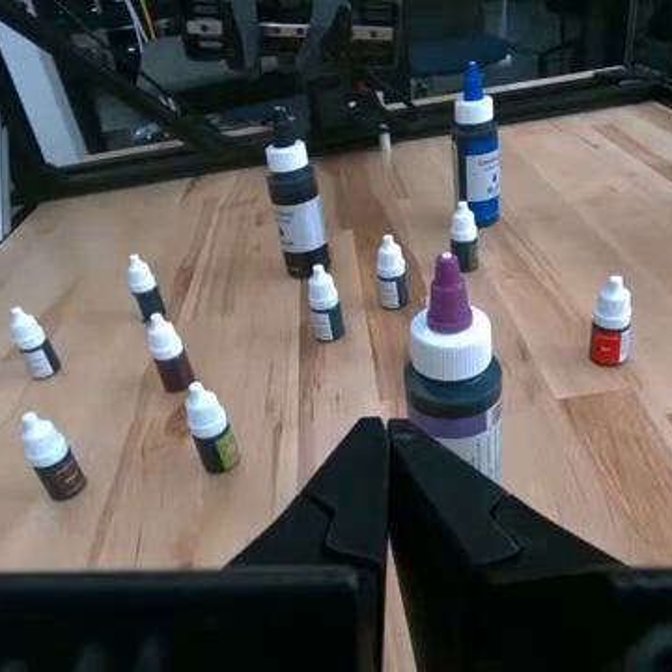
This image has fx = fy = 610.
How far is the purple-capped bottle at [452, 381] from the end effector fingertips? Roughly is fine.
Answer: Approximately 10 cm.
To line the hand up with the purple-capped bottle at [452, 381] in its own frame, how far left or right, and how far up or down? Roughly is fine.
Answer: Right: 3 cm; down: 3 cm.
